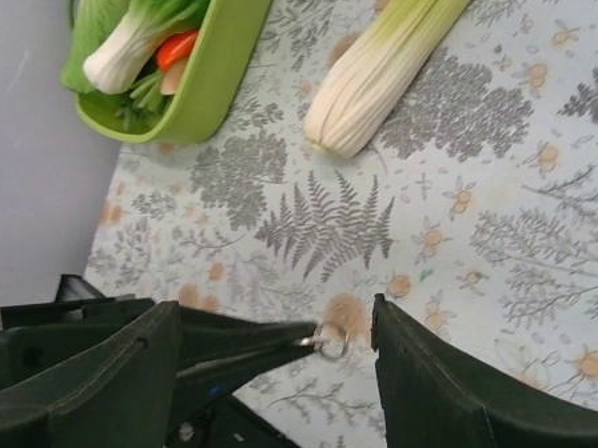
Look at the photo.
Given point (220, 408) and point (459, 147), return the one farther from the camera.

Point (220, 408)

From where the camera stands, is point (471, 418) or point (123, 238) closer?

Point (471, 418)

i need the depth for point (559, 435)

Approximately 50 mm

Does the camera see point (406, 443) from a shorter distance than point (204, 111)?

Yes

